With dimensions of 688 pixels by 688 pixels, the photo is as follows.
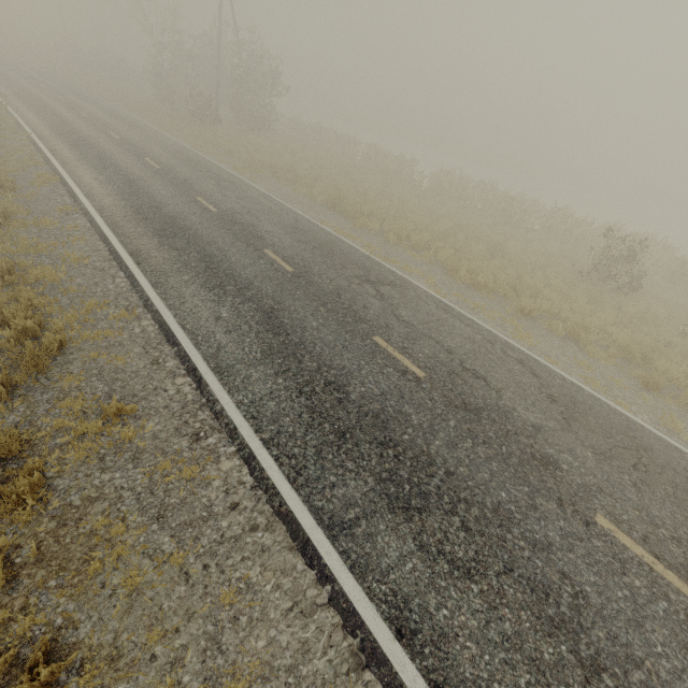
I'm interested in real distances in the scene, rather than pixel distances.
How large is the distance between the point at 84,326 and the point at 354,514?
20.7ft

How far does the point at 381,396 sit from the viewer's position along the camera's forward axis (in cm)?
643

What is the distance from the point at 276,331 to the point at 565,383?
6.83m

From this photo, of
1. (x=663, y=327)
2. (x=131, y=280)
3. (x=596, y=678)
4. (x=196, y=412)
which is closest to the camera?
(x=596, y=678)

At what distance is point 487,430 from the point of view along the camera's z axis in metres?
6.22

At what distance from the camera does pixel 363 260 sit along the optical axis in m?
11.7

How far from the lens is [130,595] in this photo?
12.0ft

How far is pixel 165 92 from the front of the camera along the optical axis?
28.7m

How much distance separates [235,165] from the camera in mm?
19781

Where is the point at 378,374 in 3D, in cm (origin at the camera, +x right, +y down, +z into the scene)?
(70, 62, 691)

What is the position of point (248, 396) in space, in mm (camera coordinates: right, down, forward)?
(-1643, 900, 5941)

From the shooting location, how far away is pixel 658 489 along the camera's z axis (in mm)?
5906

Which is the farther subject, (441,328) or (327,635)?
(441,328)

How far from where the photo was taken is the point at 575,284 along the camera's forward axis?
1359cm

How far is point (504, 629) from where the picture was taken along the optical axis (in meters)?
3.86

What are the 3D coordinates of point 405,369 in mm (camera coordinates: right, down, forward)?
(1294, 529, 7203)

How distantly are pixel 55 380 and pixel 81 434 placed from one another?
1.37 metres

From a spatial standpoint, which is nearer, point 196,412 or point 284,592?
point 284,592

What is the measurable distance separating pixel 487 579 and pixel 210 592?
10.8 feet

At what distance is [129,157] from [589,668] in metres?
21.5

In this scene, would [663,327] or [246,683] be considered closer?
[246,683]

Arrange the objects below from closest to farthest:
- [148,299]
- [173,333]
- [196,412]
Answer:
1. [196,412]
2. [173,333]
3. [148,299]
